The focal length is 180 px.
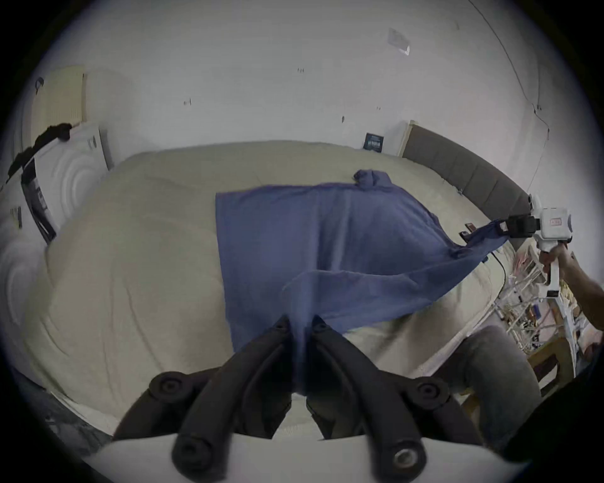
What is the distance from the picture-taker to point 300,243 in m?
0.312

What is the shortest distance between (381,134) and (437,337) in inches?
55.29

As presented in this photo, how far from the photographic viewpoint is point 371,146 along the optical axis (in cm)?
118.6

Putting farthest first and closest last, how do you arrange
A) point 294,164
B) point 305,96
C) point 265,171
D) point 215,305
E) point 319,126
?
point 319,126 > point 305,96 > point 294,164 > point 265,171 > point 215,305

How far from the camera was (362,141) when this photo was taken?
3.762 ft

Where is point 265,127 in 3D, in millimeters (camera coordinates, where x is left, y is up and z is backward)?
(218, 685, -913)

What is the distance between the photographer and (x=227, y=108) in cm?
76.5

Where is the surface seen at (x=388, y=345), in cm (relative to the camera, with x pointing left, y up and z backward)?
(-12.1, -14.6, -20.6)

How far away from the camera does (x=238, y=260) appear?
27.9 cm

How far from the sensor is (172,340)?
0.171 metres

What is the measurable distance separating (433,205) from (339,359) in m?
0.774

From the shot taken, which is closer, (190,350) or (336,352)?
(336,352)

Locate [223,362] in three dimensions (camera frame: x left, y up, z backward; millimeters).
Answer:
(95, -145, -170)

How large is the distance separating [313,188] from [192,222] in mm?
320

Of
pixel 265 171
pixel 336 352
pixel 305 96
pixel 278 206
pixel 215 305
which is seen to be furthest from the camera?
pixel 305 96

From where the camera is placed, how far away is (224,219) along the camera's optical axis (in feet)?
1.132

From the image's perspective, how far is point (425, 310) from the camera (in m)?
0.244

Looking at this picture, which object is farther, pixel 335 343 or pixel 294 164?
pixel 294 164

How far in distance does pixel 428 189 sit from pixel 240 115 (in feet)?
3.589

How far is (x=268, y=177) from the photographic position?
52.1 cm

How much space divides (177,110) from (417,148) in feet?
5.321

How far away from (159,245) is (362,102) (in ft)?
4.430
